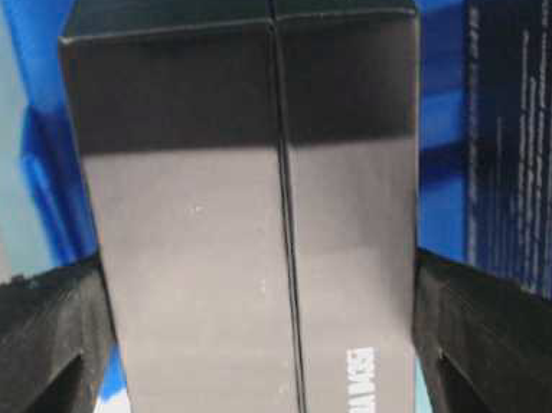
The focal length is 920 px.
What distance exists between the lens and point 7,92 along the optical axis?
0.188 metres

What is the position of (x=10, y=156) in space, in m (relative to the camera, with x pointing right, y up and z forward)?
(-0.054, 0.010, 0.187)

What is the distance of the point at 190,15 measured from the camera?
129 mm

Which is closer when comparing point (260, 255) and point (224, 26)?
point (224, 26)

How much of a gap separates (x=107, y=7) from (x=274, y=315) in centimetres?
5.7

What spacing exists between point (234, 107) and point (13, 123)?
7.6 cm

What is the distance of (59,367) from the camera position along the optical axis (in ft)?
0.436

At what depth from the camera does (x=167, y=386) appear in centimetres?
16.0

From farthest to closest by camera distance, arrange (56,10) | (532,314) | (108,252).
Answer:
(56,10)
(108,252)
(532,314)

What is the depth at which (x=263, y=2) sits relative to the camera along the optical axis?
0.431ft

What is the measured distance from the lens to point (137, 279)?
14.8 cm

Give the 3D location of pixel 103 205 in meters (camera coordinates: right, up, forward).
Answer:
(-0.026, 0.000, 0.139)

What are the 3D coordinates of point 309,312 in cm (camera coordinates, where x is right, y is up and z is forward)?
(0.6, -1.8, 15.3)

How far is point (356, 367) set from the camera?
0.160 metres

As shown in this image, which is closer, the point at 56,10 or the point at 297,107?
the point at 297,107

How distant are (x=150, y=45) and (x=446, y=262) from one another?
0.199 ft

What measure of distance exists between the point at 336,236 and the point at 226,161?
22 mm

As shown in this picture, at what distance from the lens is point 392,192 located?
142 mm

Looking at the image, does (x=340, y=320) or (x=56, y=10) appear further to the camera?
(x=56, y=10)

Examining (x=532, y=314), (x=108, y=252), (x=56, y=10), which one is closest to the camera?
(x=532, y=314)

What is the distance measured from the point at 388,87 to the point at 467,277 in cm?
3.2

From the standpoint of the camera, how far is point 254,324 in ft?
0.506
